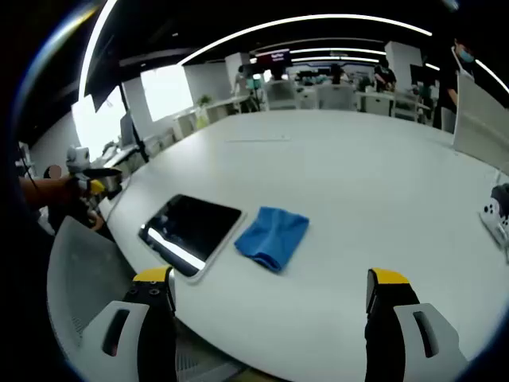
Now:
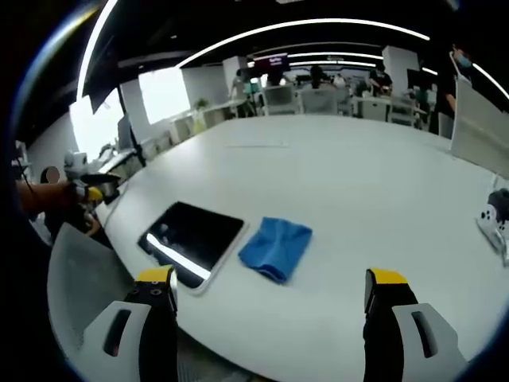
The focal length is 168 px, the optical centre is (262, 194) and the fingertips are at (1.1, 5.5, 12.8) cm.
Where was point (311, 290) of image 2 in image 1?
[307, 280]
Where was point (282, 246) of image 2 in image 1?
[278, 235]
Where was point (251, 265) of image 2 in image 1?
[247, 253]
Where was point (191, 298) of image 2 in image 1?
[187, 287]
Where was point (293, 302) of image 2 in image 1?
[288, 292]
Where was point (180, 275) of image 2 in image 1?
[178, 265]
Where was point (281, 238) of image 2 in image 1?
[277, 227]
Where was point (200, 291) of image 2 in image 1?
[196, 279]
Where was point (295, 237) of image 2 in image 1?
[291, 227]
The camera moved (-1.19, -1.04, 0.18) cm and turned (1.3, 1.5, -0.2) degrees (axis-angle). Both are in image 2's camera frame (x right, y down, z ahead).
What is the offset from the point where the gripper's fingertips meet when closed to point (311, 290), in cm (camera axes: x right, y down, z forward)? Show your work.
Match in image 1: (307, 280)
Lens distortion: too large to triangulate
Depth by eye ≈ 18.3 cm
Right of the camera ≈ 6.3 cm
Down from the camera ≈ 12.2 cm
From the fingertips = (right, down, depth) − fingertips = (6.3, 12.2, 18.3) − (1.1, 5.5, 12.8) = (5.2, 6.7, 5.5) cm
Is that point where the fingertips would close? no
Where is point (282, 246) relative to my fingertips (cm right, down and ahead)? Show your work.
Match in image 1: (278, 235)
Lens distortion: small
With the camera's turn undone = (278, 235) rotated by (-1.3, -1.5, 0.2) degrees = (274, 239)
Shift in x = 274 − 282 = -8 px, too small to triangulate
Depth by eye ≈ 23.3 cm
Right of the camera ≈ 2.9 cm
Down from the camera ≈ 7.5 cm
From the fingertips = (right, down, depth) − fingertips = (2.9, 7.5, 23.3) − (1.1, 5.5, 12.8) = (1.8, 2.0, 10.5) cm
Is that point where the fingertips would close? no
